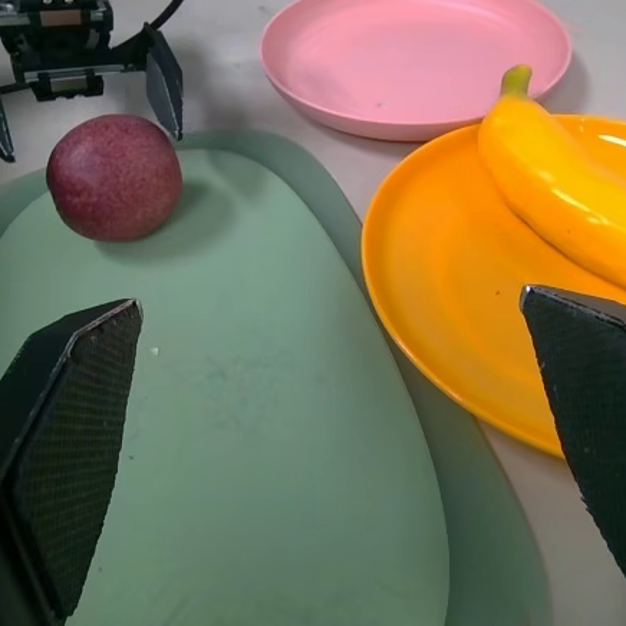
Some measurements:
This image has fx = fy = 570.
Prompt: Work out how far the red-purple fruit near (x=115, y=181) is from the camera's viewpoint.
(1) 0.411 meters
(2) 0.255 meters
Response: 2

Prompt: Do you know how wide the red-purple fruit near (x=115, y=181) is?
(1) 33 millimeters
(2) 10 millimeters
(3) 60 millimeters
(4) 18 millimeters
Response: 3

